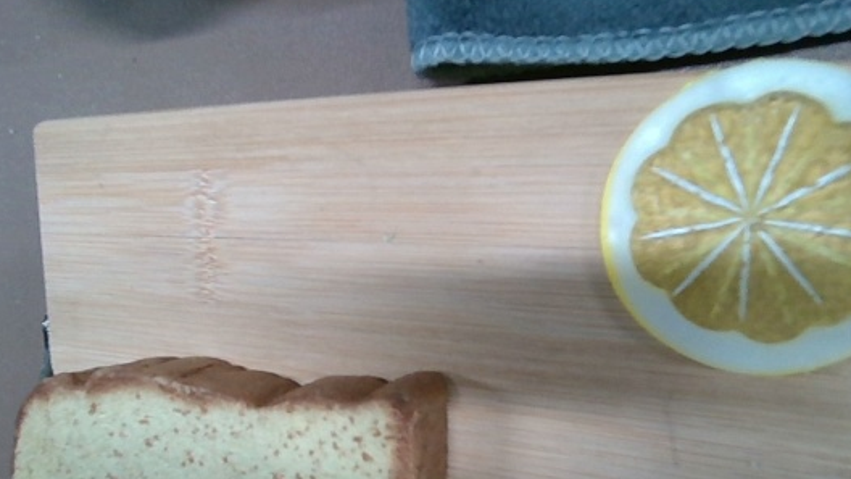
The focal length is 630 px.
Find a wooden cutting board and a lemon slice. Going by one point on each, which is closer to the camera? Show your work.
Wooden cutting board: pixel (389, 234), depth ≈ 15.2 cm
Lemon slice: pixel (761, 200), depth ≈ 11.7 cm
Comparison: 11.7 < 15.2
Closer: lemon slice
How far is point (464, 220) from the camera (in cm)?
14.4
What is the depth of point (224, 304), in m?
0.176
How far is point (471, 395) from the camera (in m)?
0.149
